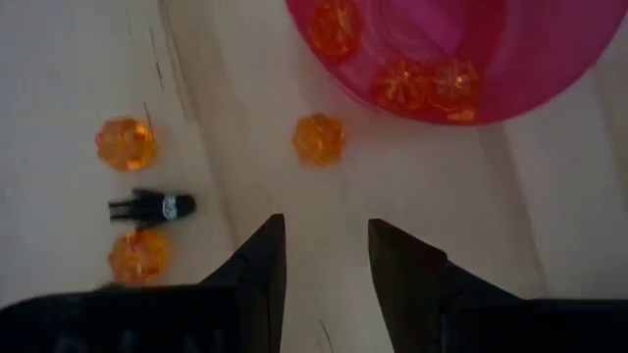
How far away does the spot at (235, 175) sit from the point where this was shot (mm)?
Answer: 149 millimeters
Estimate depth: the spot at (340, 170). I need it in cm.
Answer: 15.0 centimeters
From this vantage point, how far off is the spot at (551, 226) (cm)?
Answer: 15.2 centimeters
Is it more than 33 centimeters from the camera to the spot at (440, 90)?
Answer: no
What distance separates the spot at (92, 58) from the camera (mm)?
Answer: 147 millimeters
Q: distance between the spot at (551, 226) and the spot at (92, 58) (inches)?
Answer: 9.2 inches
